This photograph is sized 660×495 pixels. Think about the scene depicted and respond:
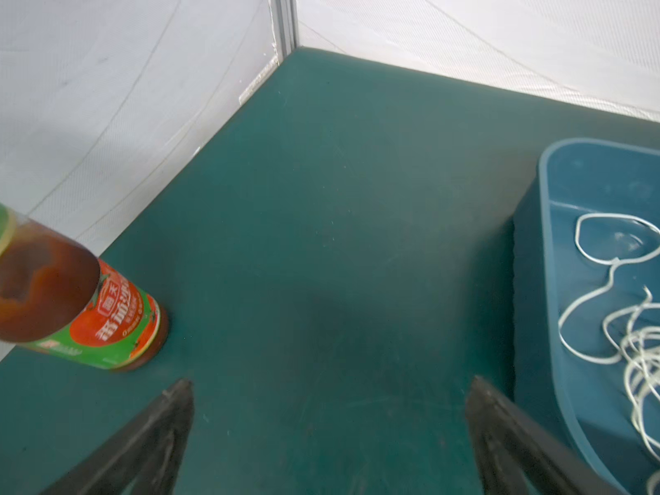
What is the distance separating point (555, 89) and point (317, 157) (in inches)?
13.11

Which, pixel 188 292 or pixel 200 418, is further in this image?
pixel 188 292

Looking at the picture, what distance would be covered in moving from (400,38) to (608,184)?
0.976ft

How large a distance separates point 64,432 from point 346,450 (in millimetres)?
186

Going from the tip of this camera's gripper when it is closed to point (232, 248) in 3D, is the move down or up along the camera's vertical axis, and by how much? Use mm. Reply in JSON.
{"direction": "up", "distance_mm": 47}

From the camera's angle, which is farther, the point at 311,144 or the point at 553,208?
the point at 311,144

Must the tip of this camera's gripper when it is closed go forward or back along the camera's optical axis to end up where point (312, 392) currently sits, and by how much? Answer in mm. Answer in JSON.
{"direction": "forward", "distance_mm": 100}

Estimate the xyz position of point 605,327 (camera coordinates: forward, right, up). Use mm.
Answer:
(209, 206, -56)

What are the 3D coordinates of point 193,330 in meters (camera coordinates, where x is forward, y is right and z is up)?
(0.220, -0.108, -0.061)

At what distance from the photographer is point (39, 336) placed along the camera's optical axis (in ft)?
0.447

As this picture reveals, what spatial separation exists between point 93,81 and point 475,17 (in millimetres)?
416

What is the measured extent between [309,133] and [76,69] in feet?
0.709

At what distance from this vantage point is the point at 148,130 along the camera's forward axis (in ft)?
0.941

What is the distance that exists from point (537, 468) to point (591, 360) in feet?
0.629

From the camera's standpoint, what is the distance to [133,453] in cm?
6.8

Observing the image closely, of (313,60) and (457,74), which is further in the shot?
(313,60)

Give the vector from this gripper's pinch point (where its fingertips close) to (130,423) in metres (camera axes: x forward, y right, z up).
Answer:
(-0.024, -0.052, 0.005)

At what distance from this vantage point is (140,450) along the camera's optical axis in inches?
2.79

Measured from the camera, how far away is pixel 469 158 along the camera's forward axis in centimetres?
30.9

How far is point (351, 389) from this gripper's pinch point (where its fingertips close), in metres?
0.111

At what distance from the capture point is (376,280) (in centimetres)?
23.8

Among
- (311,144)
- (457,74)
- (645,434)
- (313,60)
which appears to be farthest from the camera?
(313,60)

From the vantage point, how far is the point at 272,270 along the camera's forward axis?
0.803 feet

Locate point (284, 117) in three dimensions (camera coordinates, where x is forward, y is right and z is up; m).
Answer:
(0.357, -0.060, 0.159)

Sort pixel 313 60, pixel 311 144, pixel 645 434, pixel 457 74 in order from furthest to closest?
pixel 313 60 > pixel 457 74 > pixel 311 144 > pixel 645 434

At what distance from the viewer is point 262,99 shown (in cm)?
37.8

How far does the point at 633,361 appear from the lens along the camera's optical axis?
0.642 ft
